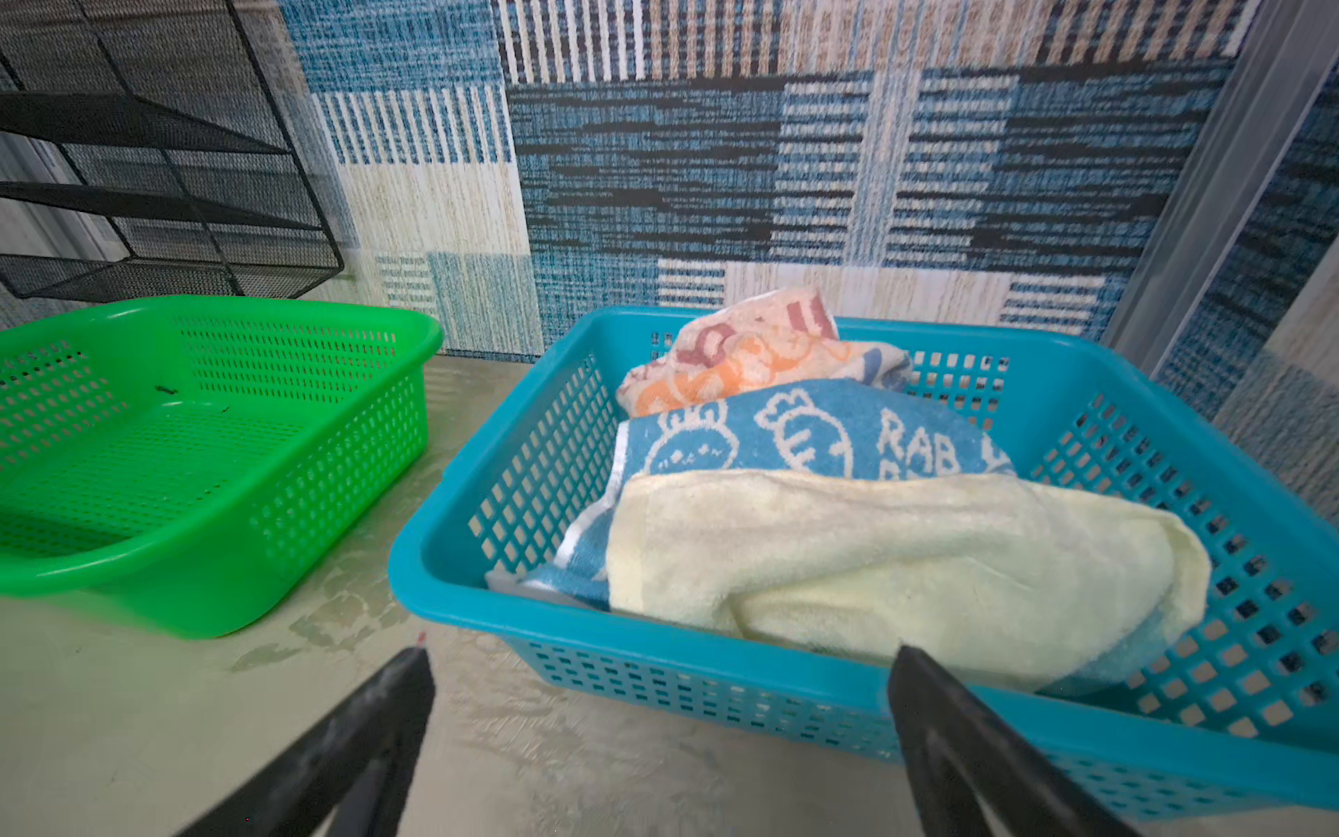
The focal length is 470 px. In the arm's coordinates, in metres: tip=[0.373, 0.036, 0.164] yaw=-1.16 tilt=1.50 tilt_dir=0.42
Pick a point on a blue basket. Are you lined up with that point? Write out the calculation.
Blue basket: at (1192, 734)
Going straight down, the gripper lands: below the image
Gap right in the image ≈ 0.141 m
Gap up in the image ≈ 0.010 m
Image right, in the arm's axes = (cos(yaw), sin(yaw)) = (cos(-1.16), sin(-1.16)) = (0.399, -0.917)
Image up, in the arm's axes = (-sin(yaw), cos(yaw)) = (0.917, 0.399)
Move = gap right * image right + gap up * image up = 0.141 * (0.399, -0.917) + 0.010 * (0.917, 0.399) = (0.065, -0.125) m
New position = tip + move = (0.373, 0.036) + (0.065, -0.125) = (0.438, -0.089) m
Distance to move = sqrt(0.065^2 + (-0.125)^2) = 0.141 m
Lined up (within 0.02 m)? 0.141 >= 0.02, so no
